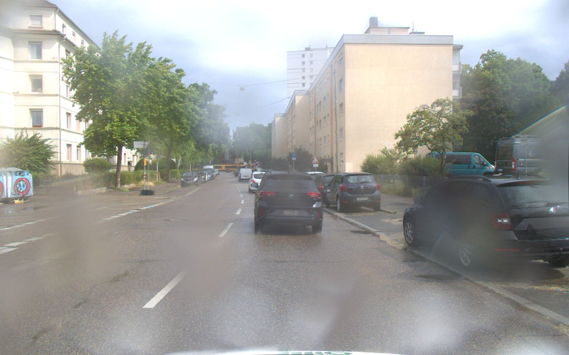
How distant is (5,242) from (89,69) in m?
23.7

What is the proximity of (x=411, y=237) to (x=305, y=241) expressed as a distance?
2.43 m

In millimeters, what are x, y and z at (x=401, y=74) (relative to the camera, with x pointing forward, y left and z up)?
(54226, -12670, 10861)

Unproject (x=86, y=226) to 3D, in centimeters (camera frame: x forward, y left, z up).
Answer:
(1309, 553, -134)

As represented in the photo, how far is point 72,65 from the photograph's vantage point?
33639 mm

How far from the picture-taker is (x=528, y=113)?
187ft

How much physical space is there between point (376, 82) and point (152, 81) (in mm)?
28447

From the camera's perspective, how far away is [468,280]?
706 cm

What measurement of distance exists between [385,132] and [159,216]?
4168cm

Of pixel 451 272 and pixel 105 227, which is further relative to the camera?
pixel 105 227

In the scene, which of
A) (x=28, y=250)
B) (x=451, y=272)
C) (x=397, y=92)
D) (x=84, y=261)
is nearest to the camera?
(x=451, y=272)

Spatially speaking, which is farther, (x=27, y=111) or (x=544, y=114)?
(x=544, y=114)

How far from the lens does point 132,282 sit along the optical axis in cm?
672

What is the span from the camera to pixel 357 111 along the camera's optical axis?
177 ft

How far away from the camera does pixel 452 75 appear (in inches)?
2165

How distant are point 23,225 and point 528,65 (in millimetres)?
60305

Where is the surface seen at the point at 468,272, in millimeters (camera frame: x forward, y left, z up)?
(7492, -2800, -1464)

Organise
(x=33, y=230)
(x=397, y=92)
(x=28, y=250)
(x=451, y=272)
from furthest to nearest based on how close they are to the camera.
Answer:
1. (x=397, y=92)
2. (x=33, y=230)
3. (x=28, y=250)
4. (x=451, y=272)

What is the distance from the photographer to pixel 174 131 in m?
36.5

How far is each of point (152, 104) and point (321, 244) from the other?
26684 millimetres

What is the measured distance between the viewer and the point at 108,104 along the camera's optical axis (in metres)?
32.5

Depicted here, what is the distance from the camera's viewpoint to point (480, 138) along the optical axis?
168 feet

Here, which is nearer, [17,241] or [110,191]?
[17,241]
